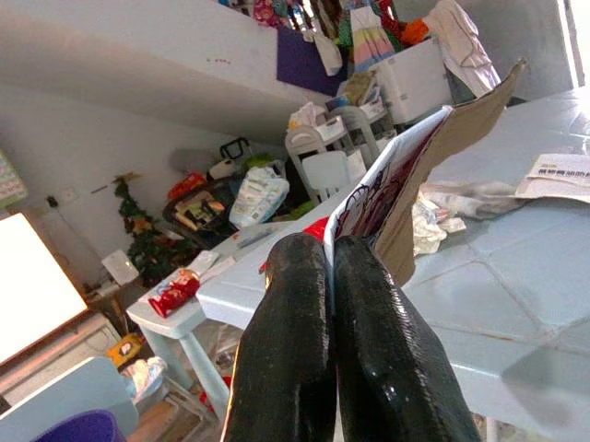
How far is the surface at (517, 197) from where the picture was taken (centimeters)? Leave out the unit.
39.7
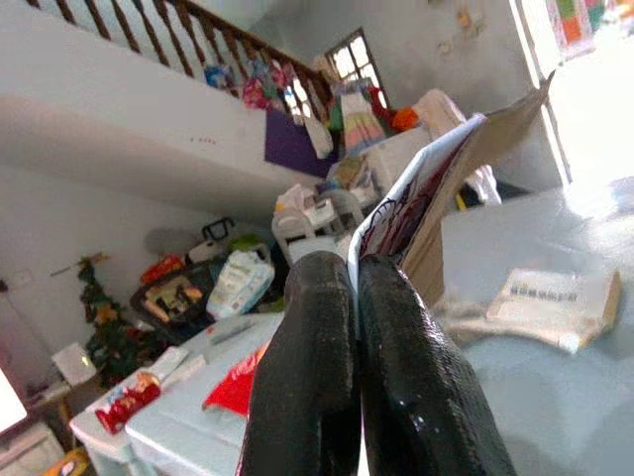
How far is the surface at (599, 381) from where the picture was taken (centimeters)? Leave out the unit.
27.3
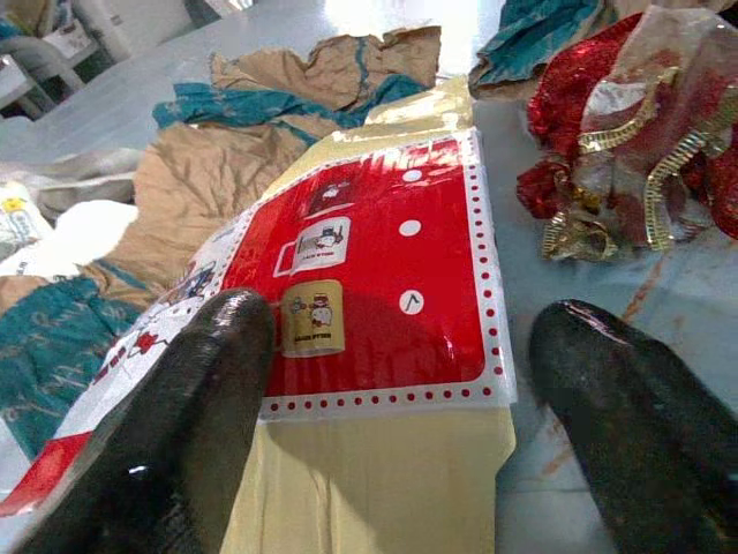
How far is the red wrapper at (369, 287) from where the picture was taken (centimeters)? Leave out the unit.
10.5
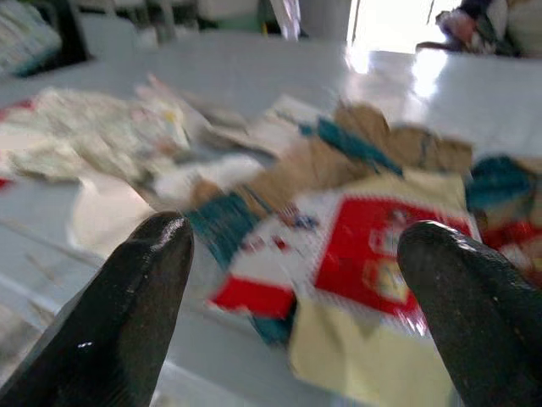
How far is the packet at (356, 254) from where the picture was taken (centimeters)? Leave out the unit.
18.1
